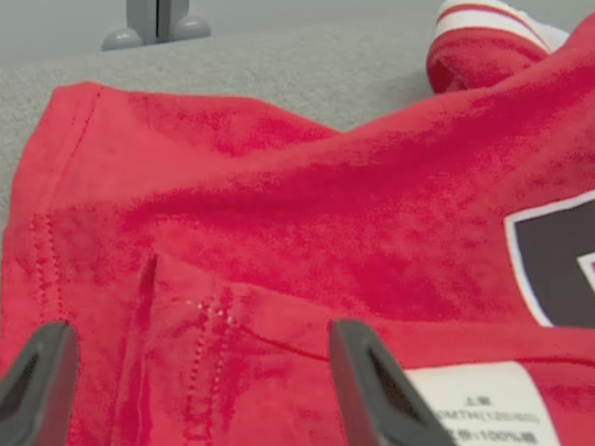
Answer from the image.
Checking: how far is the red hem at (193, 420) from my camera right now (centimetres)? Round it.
13 cm or so.
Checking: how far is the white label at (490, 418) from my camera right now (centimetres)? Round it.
13 cm or so.
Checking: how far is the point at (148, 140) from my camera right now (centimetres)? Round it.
21 cm or so.
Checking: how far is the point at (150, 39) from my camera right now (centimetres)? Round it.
62 cm or so.
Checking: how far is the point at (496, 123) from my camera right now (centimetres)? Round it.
19 cm or so.
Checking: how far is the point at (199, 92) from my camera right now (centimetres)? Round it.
28 cm or so.
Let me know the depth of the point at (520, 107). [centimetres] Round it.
Approximately 19 cm.
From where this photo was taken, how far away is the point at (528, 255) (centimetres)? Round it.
Somewhere near 18 cm.
